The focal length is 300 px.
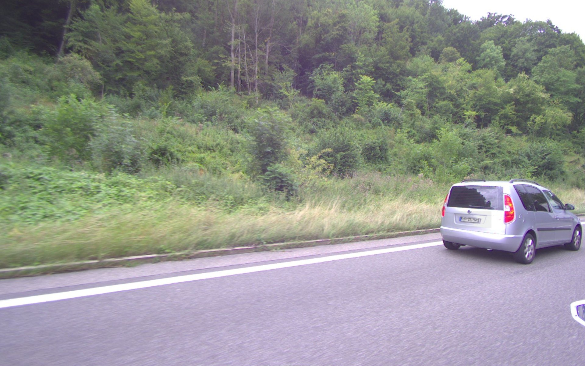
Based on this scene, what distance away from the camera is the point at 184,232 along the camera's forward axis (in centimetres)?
639

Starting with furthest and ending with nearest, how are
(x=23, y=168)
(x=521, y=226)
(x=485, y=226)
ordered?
(x=23, y=168) > (x=521, y=226) > (x=485, y=226)

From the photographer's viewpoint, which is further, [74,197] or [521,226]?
[74,197]

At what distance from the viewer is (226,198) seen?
1016 cm

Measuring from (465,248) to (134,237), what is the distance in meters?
6.19

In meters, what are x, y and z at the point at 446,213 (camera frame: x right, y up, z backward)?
(2.77, -0.49, -5.49)

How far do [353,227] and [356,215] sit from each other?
0.61 m

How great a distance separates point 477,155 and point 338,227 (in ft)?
137

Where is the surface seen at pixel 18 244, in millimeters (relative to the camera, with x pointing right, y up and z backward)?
(-4824, -984, -5232)

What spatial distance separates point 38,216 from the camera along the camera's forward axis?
20.1 ft

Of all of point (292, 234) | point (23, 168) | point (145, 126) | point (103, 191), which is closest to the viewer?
point (292, 234)

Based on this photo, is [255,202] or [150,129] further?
[150,129]

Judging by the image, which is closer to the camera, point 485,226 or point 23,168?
point 485,226

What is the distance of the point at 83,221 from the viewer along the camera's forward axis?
234 inches

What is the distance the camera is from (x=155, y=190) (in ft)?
31.7

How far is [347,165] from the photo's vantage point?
2778 cm

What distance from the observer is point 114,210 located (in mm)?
6822

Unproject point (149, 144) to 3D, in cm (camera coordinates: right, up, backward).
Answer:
(-958, 260, -1983)

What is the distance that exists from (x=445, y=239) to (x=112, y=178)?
35.3 feet

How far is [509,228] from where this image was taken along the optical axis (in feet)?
18.4

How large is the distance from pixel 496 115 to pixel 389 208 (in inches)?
2282

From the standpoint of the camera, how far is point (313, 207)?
33.8ft

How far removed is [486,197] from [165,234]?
20.1ft
